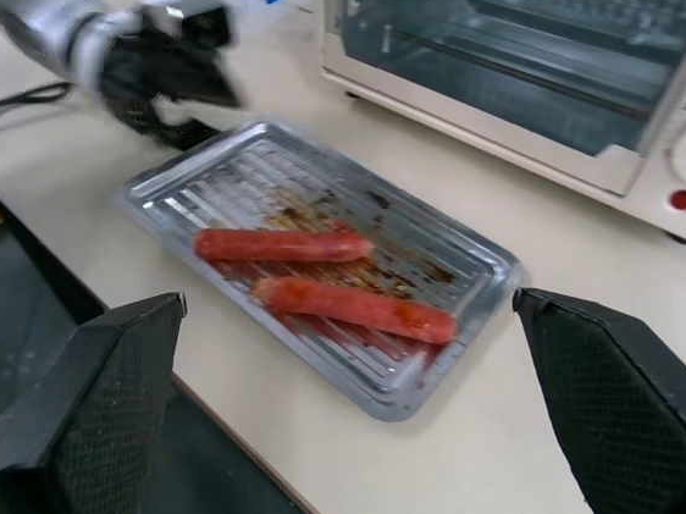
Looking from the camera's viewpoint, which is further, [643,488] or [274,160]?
[274,160]

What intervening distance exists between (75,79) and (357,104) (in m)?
0.242

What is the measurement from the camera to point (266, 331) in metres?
0.282

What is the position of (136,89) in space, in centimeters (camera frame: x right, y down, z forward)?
(-14.2, -11.5, 32.8)

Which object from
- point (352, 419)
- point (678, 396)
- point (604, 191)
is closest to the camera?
point (678, 396)

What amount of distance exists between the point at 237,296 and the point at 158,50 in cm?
17.1

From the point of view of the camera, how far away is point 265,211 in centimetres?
34.3

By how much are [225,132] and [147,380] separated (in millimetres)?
353

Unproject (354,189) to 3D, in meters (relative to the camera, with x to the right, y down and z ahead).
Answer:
(0.009, -0.050, 0.360)

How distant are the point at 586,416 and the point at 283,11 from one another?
64.0cm

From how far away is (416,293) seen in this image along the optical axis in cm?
29.3

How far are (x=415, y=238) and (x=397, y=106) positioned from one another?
0.146 meters

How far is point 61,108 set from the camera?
465 mm

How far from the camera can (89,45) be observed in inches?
12.16

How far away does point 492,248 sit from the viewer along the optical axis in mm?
315

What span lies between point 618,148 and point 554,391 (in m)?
0.289

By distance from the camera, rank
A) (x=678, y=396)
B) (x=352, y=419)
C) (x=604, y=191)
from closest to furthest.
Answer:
(x=678, y=396), (x=352, y=419), (x=604, y=191)

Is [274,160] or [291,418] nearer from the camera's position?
[291,418]

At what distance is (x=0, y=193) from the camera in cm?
36.7

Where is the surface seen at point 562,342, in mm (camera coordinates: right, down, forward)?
(39, 15, 86)

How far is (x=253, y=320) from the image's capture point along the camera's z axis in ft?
0.907

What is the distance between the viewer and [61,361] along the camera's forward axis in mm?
67

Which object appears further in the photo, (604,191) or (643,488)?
(604,191)
